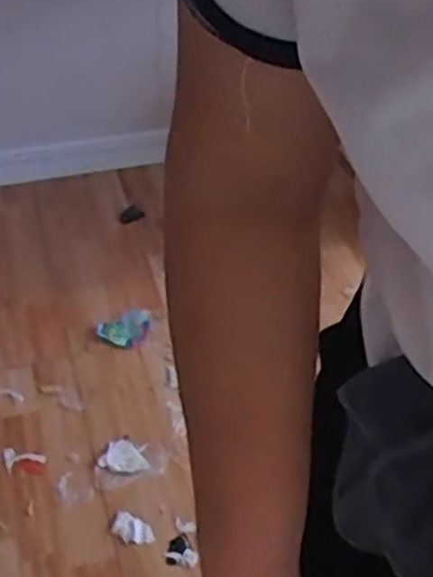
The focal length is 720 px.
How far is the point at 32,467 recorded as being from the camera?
1276 millimetres

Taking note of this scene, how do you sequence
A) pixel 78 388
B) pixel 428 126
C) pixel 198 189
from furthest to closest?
pixel 78 388 → pixel 198 189 → pixel 428 126

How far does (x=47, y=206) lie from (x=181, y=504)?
32.40 inches

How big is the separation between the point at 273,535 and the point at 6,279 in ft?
4.206

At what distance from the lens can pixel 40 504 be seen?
1238 millimetres

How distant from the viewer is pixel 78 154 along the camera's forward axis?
1.749 m

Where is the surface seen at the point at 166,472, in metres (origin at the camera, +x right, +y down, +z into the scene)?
(-0.092, 0.333, 1.302)

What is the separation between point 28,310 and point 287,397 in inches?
47.29

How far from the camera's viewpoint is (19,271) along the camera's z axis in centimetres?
157.4

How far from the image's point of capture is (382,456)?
41.4 cm

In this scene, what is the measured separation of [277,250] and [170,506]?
0.997m

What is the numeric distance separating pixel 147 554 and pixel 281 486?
35.74 inches

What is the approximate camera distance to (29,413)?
4.478 feet

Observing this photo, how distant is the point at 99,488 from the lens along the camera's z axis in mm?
1261

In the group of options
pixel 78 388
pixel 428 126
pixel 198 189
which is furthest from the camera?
pixel 78 388

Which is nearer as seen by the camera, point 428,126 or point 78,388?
point 428,126

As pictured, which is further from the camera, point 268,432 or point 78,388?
point 78,388

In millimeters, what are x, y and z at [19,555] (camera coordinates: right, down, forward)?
(-327, 443, 1181)

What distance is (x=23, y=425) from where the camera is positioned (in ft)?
4.411

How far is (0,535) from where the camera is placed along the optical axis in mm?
1197

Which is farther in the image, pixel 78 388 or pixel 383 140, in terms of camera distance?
pixel 78 388

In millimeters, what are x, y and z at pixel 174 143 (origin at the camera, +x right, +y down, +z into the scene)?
(-21, -72, 360)

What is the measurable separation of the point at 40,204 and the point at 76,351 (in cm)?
45.8
